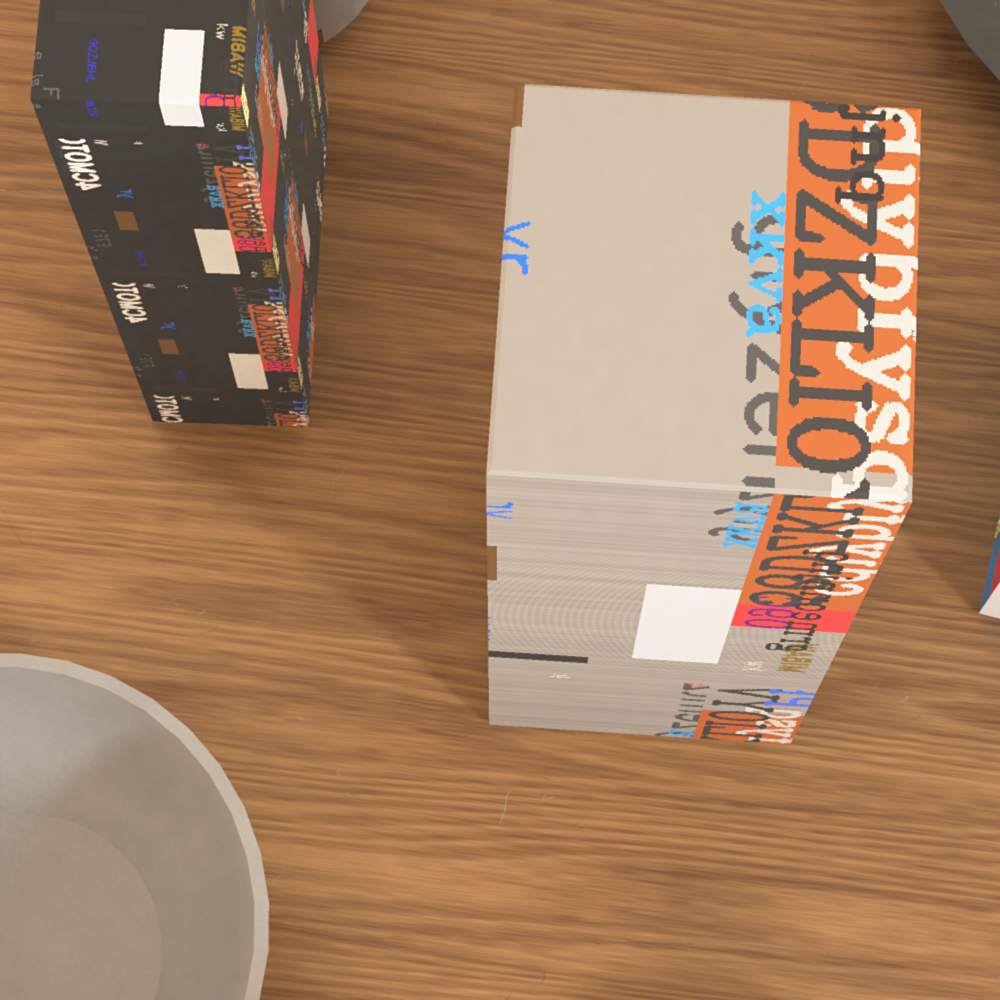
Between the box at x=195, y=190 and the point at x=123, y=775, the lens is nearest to the box at x=195, y=190.
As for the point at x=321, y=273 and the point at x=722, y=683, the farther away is the point at x=321, y=273.
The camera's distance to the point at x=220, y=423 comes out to 64 cm.
